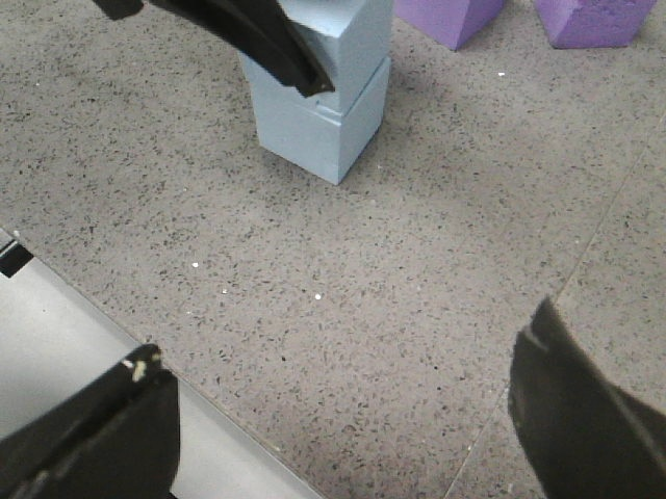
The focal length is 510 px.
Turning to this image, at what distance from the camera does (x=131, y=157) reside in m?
0.33

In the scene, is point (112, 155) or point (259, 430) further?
point (112, 155)

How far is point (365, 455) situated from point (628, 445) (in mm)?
196

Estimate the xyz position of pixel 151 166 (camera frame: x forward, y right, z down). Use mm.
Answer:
(327, -113, -45)

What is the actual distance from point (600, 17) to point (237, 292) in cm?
31.6

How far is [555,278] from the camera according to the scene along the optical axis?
30.0 centimetres

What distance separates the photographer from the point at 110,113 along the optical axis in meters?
0.34

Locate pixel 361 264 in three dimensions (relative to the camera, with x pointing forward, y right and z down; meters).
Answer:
(0.299, 0.019, 0.016)

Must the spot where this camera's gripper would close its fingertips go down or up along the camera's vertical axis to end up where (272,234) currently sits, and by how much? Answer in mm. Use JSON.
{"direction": "up", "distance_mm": 34}

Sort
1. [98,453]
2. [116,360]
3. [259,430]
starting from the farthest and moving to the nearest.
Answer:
[116,360], [259,430], [98,453]

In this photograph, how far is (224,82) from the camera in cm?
36.2

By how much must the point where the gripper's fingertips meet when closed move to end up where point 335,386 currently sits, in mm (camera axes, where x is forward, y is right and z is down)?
(150, 0, 45)

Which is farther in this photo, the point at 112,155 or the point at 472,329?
the point at 112,155

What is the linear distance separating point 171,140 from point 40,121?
0.289 feet

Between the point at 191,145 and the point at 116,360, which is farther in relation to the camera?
the point at 116,360

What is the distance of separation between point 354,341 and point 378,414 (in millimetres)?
39

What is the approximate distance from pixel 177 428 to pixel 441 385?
7.13 inches

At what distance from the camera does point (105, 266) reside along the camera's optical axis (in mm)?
293

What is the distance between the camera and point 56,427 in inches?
3.15

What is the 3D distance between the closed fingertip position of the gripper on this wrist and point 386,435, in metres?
0.16

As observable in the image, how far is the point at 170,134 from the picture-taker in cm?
33.9

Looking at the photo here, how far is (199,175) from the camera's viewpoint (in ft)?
1.07

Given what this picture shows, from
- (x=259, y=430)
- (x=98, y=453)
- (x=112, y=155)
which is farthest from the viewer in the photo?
(x=112, y=155)

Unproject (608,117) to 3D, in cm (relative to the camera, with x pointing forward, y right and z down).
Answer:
(35.9, 19.3, -8.3)

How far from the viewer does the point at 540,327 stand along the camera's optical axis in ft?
0.43

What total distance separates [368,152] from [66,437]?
0.926ft

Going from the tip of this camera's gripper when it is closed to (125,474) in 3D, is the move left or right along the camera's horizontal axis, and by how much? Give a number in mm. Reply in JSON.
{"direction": "left", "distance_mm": 40}
